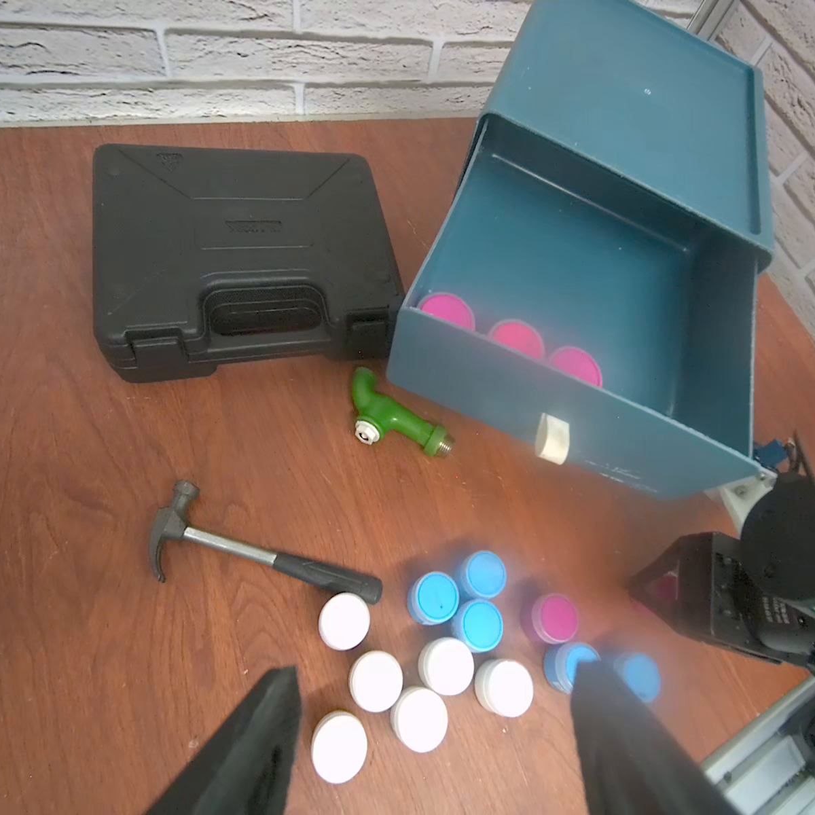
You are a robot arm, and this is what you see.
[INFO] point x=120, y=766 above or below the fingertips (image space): below
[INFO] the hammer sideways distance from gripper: left: 0.092 metres
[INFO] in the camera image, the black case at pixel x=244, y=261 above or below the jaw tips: above
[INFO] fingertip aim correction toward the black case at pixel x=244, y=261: left: 0.157 metres / up: 0.029 metres
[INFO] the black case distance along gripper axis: 0.319 metres
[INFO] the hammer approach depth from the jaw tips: 0.193 metres
